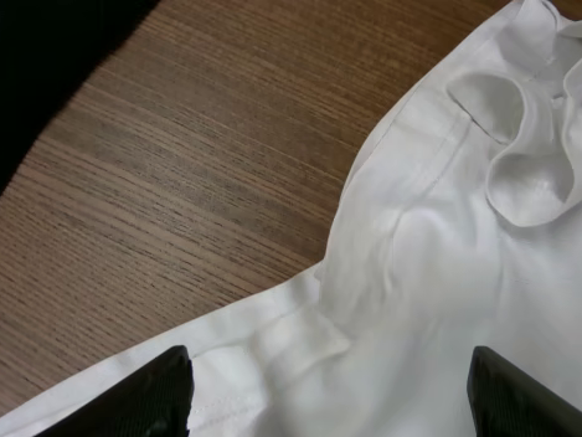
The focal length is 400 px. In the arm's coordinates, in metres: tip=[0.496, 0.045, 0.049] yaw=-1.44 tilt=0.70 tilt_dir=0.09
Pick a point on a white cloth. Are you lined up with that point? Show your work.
White cloth: at (530, 236)
Spot straight below the gripper: (325, 351)
Offset right in the image ≈ 0.077 m
Offset up in the image ≈ 0.043 m
Image right, in the arm's axes = (cos(yaw), sin(yaw)) = (cos(-1.44), sin(-1.44)) = (0.130, -0.991)
Image up, in the arm's axes = (-sin(yaw), cos(yaw)) = (0.991, 0.130)
Move = offset right × image right + offset up × image up = 0.077 × (0.130, -0.991) + 0.043 × (0.991, 0.130) = (0.053, -0.071) m
Goal = tip + move = (0.496, 0.045) + (0.053, -0.071) = (0.549, -0.026) m
Distance to move = √(0.053² + (-0.071)²) = 0.089 m
Lined up (within 0.02 m)? 0.089 ≥ 0.02, so no
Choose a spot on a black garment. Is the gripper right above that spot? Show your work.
Black garment: at (20, 47)
Spot straight below the gripper: (325, 351)
Offset right in the image ≈ -0.128 m
Offset up in the image ≈ 0.119 m
Image right, in the arm's axes = (cos(yaw), sin(yaw)) = (cos(-1.44), sin(-1.44)) = (0.130, -0.991)
Image up, in the arm's axes = (-sin(yaw), cos(yaw)) = (0.991, 0.130)
Move = offset right × image right + offset up × image up = -0.128 × (0.130, -0.991) + 0.119 × (0.991, 0.130) = (0.101, 0.142) m
Goal = tip + move = (0.496, 0.045) + (0.101, 0.142) = (0.597, 0.187) m
Distance to move = √(0.101² + 0.142²) = 0.174 m
Lined up (within 0.02 m)? 0.174 ≥ 0.02, so no
